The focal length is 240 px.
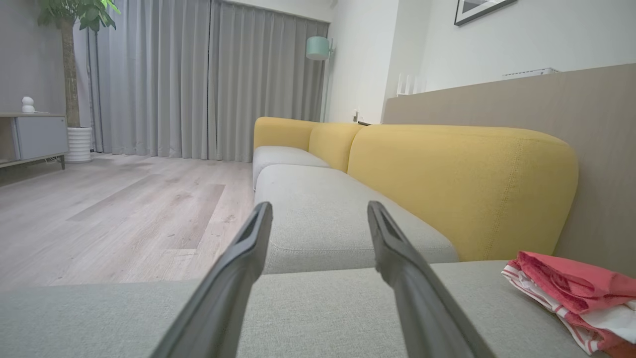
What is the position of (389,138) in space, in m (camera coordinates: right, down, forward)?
(0.358, -0.252, 1.214)

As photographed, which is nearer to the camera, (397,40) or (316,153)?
(397,40)

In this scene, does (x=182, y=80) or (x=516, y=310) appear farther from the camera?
(x=182, y=80)

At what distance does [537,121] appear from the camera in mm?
827

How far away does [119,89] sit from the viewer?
2943 millimetres

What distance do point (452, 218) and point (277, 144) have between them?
7.448ft

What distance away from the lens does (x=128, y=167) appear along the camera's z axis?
245.9 centimetres

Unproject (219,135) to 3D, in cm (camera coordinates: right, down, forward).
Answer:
(-137.0, -74.3, 336.9)

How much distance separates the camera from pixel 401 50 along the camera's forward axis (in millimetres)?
1784

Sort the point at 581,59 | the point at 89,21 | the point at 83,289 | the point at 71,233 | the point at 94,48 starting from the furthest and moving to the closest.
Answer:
the point at 94,48
the point at 89,21
the point at 71,233
the point at 581,59
the point at 83,289

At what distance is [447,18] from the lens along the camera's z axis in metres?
1.60

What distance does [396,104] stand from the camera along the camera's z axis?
5.630 feet

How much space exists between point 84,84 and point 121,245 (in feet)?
9.88

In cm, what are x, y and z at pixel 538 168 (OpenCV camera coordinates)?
(58.4, -5.4, 62.2)

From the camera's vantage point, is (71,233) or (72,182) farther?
(72,182)

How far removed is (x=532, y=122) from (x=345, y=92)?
205.2 cm

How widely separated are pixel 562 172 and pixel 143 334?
0.97m

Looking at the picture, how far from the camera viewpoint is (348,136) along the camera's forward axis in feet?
5.61

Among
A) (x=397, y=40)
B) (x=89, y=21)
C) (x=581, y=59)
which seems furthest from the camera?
(x=89, y=21)

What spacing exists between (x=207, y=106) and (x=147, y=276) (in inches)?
113.72

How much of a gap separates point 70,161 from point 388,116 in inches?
121.93

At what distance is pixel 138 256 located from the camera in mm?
1010

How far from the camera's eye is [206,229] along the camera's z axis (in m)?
1.32
